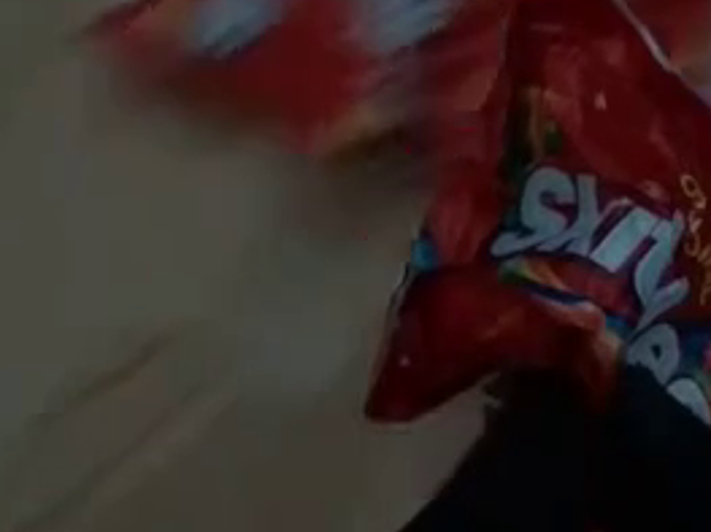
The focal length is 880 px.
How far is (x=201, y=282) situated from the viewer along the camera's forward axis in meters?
0.178

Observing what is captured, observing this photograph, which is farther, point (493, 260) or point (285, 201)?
point (285, 201)

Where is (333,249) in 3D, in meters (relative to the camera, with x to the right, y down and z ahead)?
(-0.004, -0.003, 0.176)

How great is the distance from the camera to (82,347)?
17.7 cm

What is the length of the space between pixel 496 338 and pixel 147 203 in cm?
10.6

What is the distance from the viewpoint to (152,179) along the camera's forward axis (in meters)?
0.189

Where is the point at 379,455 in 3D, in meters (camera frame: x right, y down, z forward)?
(0.005, 0.034, 0.159)

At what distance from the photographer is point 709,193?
0.105 m

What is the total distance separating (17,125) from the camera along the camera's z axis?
0.199 m

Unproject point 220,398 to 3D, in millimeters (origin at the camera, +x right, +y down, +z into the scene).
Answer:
(-24, 24, 168)

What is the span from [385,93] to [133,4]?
0.227 feet

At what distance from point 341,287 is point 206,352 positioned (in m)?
0.028

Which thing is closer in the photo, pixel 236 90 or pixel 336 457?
pixel 336 457

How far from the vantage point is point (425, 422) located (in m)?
0.160

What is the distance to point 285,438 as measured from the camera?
0.535ft

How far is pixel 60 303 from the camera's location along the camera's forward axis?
0.595ft

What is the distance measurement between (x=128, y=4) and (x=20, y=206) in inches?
1.95

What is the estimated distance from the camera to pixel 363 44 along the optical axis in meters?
0.168

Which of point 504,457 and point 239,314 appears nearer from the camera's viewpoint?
point 504,457

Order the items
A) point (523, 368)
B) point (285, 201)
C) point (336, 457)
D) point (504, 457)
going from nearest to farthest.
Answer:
1. point (504, 457)
2. point (523, 368)
3. point (336, 457)
4. point (285, 201)

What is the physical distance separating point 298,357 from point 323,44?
59 mm

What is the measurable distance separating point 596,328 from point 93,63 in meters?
0.143

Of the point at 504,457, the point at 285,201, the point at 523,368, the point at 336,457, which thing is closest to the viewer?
the point at 504,457
